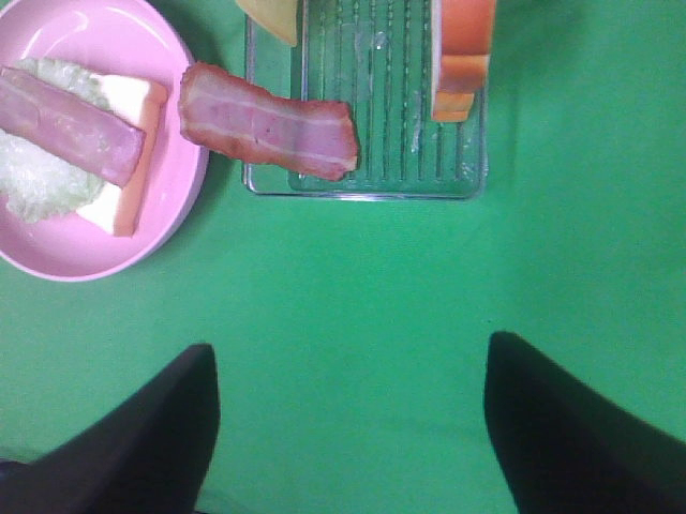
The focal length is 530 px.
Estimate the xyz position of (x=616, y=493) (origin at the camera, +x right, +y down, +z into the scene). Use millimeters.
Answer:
(35, 32, 68)

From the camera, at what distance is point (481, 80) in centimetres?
23.5

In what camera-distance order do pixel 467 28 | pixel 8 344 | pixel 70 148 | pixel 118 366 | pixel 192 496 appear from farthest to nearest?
pixel 8 344
pixel 118 366
pixel 70 148
pixel 467 28
pixel 192 496

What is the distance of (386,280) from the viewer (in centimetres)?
32.6

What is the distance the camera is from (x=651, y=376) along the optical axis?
0.282 meters

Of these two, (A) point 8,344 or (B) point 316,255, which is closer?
(B) point 316,255

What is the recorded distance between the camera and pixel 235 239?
0.358 meters

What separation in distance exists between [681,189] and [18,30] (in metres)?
0.437

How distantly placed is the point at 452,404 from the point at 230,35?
0.274m

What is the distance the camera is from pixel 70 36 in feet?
1.277

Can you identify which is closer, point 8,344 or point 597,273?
point 597,273

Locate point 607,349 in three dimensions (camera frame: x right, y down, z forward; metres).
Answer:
(0.141, 0.060, 0.288)

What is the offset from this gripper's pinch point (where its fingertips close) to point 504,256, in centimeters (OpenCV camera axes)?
(9.1, -2.1, 18.4)

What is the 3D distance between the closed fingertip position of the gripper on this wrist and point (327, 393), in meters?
0.228

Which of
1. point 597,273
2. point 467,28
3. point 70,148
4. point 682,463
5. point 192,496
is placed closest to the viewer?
point 682,463

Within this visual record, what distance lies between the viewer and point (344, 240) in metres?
0.334

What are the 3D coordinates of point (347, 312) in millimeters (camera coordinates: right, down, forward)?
(3, 46, 334)

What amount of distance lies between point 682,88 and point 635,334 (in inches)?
5.10

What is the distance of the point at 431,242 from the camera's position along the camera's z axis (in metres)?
0.317

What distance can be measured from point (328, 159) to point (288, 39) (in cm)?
8.1

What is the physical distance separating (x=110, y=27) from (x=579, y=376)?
1.232 ft

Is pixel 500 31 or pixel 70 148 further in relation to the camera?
pixel 70 148

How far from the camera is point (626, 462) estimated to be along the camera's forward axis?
0.070 metres

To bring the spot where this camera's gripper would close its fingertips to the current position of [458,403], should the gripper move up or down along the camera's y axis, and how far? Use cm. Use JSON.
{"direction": "down", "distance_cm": 6.5}

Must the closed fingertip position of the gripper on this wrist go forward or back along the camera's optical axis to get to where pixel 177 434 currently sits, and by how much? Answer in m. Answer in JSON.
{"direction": "back", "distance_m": 0.026}

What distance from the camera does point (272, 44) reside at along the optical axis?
0.350 meters

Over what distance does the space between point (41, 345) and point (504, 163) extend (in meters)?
0.358
